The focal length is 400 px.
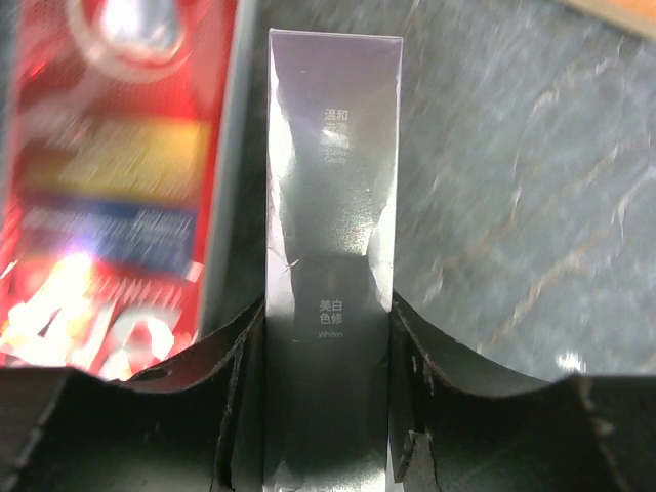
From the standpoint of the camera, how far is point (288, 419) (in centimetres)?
11.0

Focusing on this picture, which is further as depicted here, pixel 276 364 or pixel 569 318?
pixel 569 318

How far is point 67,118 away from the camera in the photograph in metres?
0.107

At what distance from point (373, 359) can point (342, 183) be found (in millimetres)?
49

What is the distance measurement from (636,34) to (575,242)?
0.095m

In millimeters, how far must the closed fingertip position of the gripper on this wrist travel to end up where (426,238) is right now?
50

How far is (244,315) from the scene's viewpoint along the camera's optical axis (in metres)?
0.113

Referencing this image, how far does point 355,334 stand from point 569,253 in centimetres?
12.5

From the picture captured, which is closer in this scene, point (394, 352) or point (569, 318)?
point (394, 352)

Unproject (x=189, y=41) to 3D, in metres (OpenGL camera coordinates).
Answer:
(-0.039, 0.056, -0.108)

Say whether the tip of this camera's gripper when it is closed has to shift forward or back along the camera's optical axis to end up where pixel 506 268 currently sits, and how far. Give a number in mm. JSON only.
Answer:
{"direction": "forward", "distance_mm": 27}

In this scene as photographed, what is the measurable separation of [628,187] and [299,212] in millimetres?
165

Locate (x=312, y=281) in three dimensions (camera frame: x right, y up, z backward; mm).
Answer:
(-6, -9, -109)

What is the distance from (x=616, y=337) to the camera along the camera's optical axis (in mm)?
191

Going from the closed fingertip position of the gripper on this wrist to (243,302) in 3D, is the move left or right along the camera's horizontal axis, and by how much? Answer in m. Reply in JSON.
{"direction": "left", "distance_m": 0.034}

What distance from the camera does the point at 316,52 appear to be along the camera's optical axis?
106mm

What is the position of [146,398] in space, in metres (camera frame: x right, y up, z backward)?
(-0.020, -0.016, -0.043)

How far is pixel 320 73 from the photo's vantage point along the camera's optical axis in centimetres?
10.6

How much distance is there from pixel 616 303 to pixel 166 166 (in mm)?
203

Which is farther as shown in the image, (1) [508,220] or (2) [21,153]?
(1) [508,220]

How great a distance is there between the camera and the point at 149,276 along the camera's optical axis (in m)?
0.115

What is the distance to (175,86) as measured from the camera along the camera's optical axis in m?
0.109

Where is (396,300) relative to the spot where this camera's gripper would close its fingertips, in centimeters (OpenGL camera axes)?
(2.1, 0.2, 2.5)

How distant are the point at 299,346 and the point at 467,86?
12.7 cm

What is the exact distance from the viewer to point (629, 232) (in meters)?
0.186
